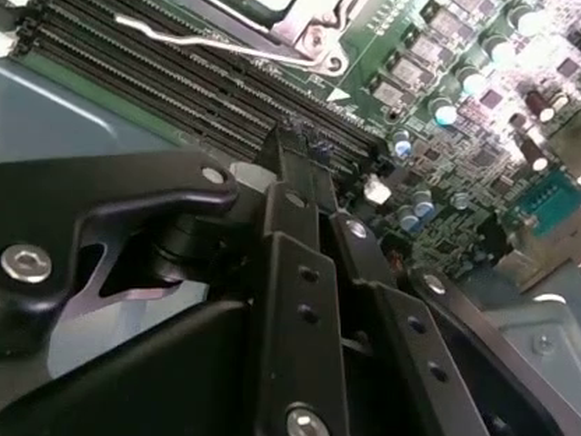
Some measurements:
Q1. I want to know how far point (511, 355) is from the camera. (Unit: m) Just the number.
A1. 0.107

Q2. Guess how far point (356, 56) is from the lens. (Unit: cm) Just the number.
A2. 20.2

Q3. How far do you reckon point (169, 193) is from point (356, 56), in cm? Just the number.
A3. 12.5

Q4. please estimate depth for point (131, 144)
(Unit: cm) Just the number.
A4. 21.0

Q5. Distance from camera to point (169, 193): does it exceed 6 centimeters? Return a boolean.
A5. True

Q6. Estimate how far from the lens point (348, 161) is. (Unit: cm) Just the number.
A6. 22.5

